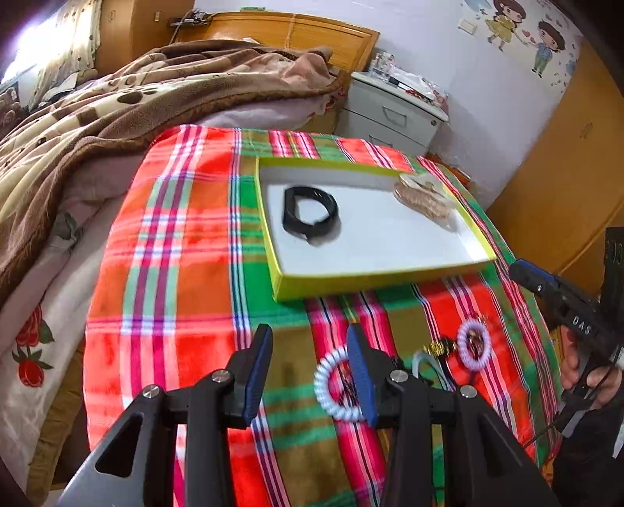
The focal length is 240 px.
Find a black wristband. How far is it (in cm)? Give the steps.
Location: (291, 222)
Edge pixels: (283, 212), (338, 215)
Size in the image = √((338 − 283)² + (215 − 212)²) = 55 px
Real size ≈ 5.1 cm
Distance = focal length × real size / size in the image = 240 × 5.1 / 55 = 22.3 cm
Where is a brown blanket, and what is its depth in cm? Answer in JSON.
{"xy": [178, 83], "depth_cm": 51.8}
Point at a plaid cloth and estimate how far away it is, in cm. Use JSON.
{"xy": [183, 296], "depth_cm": 15.4}
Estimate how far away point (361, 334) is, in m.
0.108
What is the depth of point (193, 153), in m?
0.249
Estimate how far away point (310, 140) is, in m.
0.332
